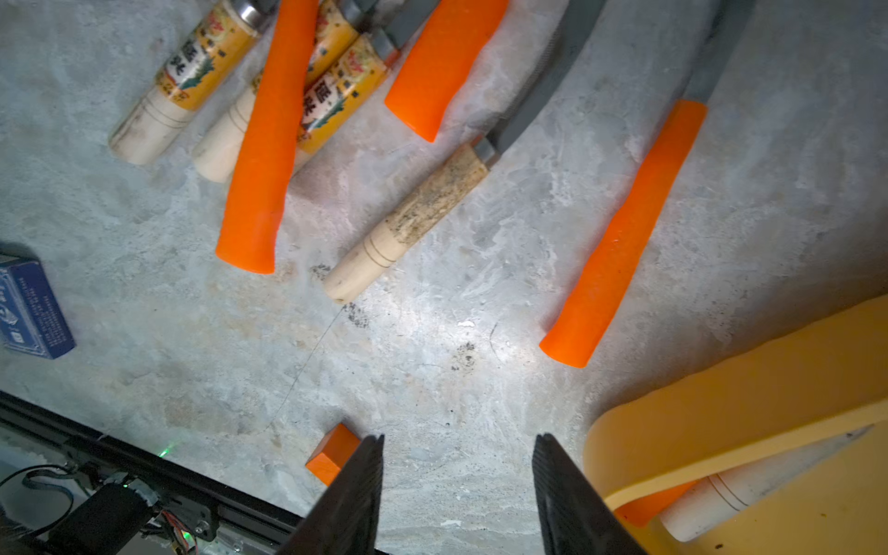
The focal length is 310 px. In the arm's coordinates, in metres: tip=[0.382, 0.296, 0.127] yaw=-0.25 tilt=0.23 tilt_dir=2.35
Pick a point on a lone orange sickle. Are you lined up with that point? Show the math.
Lone orange sickle: at (620, 231)
Spot straight below the gripper: (490, 291)
Gap right in the picture ≈ 0.068 m
Gap up in the picture ≈ 0.044 m
Picture right, in the arm's axes = (cos(yaw), sin(yaw)) = (cos(-0.25), sin(-0.25)) = (0.969, -0.247)
Picture up, in the arm's axes = (-sin(yaw), cos(yaw)) = (0.247, 0.969)
Move = gap right × picture right + gap up × picture up = 0.068 × (0.969, -0.247) + 0.044 × (0.247, 0.969) = (0.077, 0.026) m
Target = tip + move = (0.382, 0.296) + (0.077, 0.026) = (0.459, 0.322) m
Length of the move = √(0.077² + 0.026²) = 0.081 m
Lined up (within 0.02 m)? 0.081 ≥ 0.02, so no
